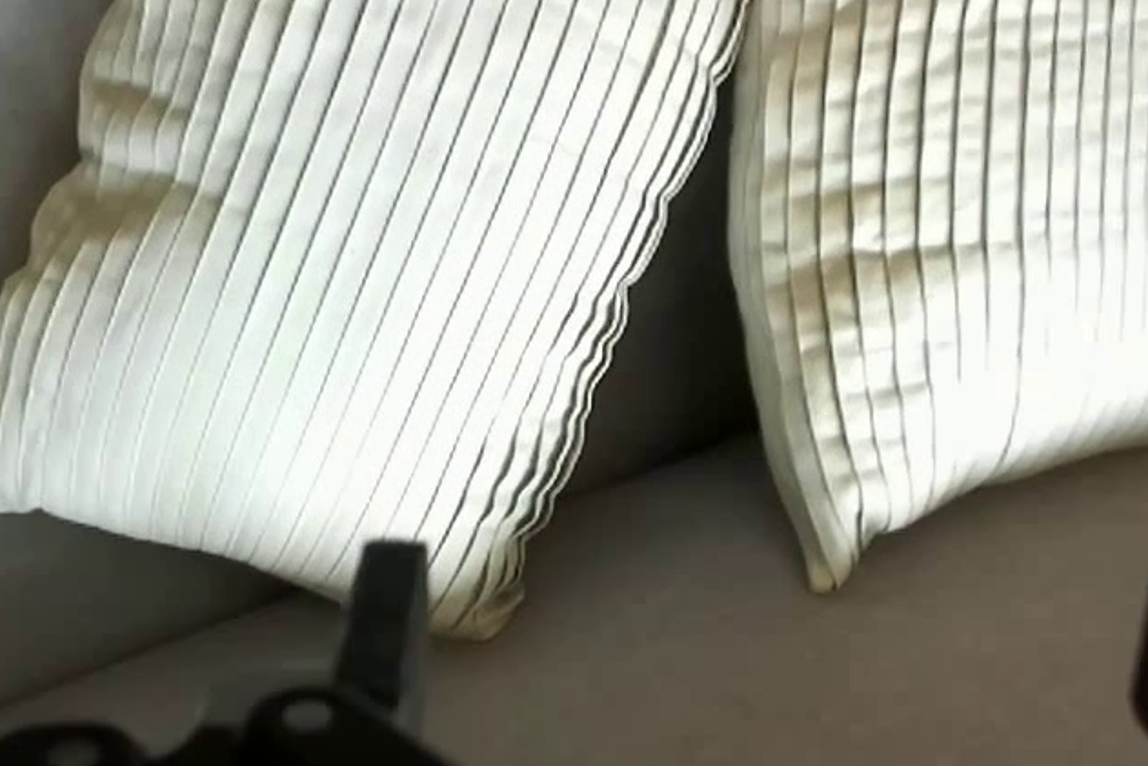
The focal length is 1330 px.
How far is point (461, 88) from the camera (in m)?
0.53
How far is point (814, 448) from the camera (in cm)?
59.3
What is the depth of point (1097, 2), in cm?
56.7
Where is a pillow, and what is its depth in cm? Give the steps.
Position in the image: (415, 48)
Endpoints: (82, 82), (641, 267)
Span in the image = √((641 - 82)² + (267 - 82)²) = 589 px
Physical span ≈ 24.7 cm
Distance from the camera = focal length · physical span / span in the image = 1330 · 24.7 / 589 = 55.8 cm
